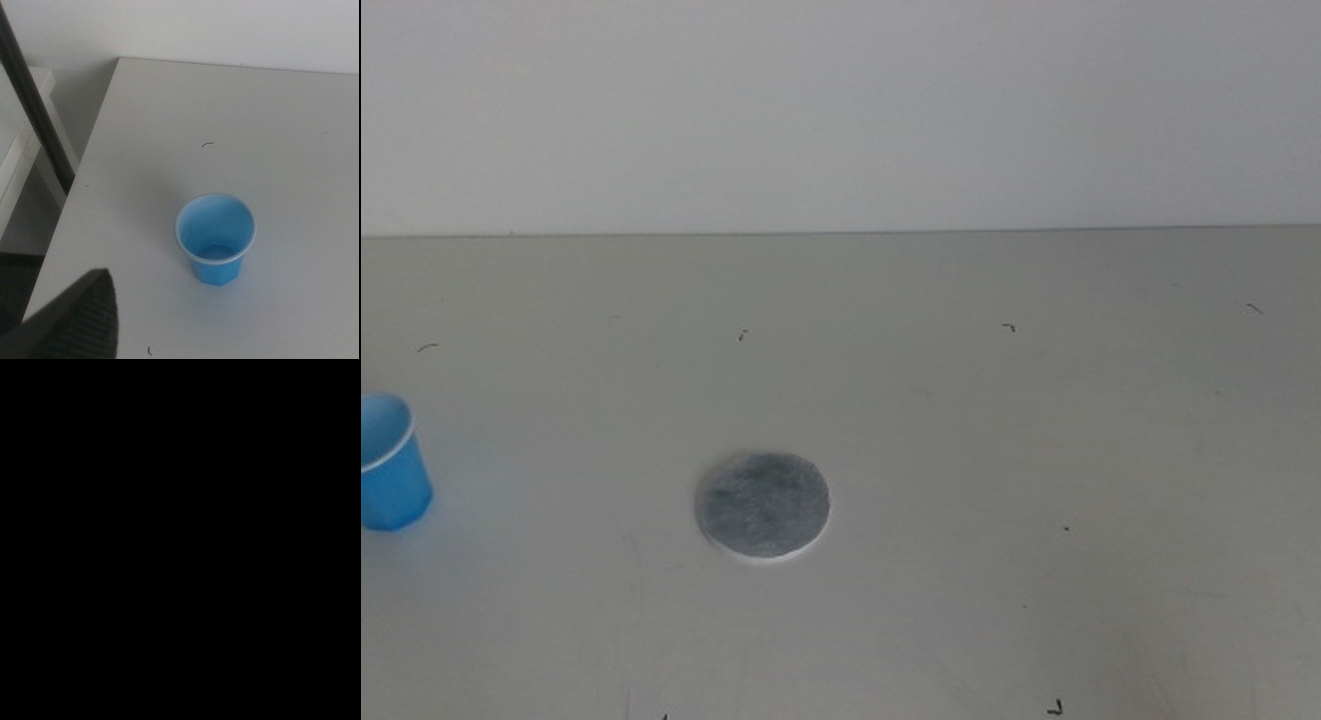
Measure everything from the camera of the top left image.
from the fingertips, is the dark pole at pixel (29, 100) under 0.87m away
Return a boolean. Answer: True
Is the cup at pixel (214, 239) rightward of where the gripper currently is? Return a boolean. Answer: False
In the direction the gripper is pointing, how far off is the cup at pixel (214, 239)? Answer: 31.4cm
